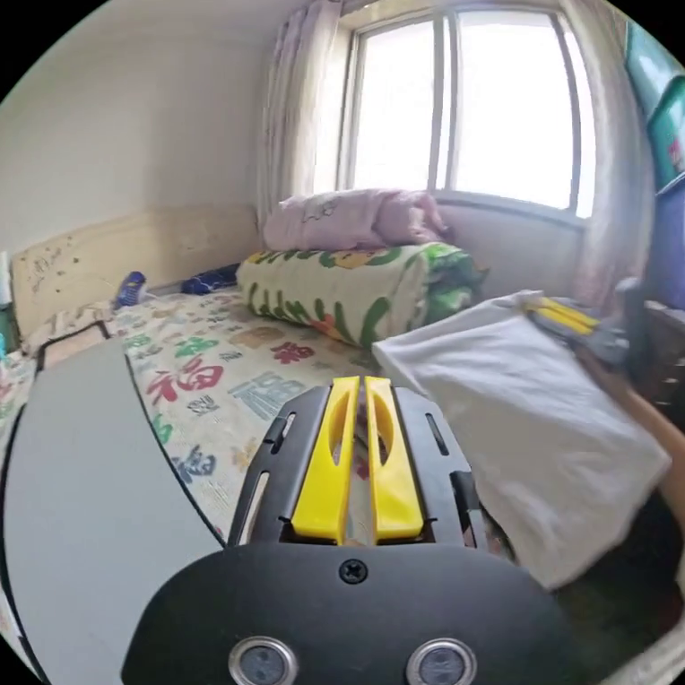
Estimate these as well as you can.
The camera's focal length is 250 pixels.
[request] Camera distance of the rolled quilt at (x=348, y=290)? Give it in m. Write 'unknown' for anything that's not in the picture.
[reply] approximately 0.966 meters
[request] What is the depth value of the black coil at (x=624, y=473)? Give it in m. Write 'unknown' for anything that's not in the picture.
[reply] unknown
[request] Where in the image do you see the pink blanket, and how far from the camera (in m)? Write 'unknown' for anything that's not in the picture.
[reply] (x=357, y=218), 1.055 meters
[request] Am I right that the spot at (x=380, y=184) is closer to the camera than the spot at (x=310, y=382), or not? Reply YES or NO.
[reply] NO
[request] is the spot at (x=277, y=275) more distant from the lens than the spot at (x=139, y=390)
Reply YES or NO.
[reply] YES
